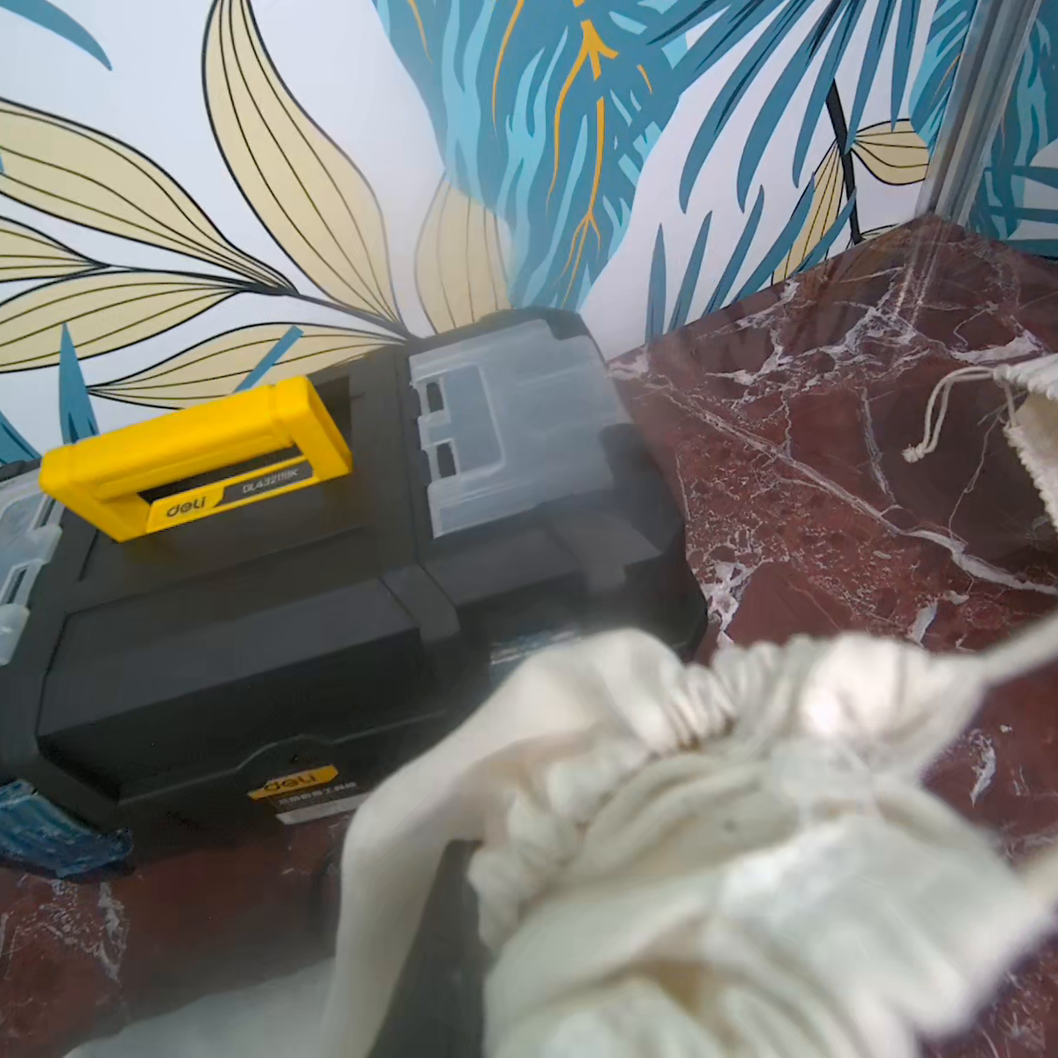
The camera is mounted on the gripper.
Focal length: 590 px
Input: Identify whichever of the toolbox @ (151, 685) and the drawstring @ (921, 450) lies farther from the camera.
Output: The drawstring is more distant.
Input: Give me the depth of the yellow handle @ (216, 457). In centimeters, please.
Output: 26.0 cm or so.
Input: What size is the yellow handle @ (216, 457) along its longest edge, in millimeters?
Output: My estimate is 125 mm.
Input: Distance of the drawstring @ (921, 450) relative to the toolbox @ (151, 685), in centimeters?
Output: That's roughly 51.9 cm.
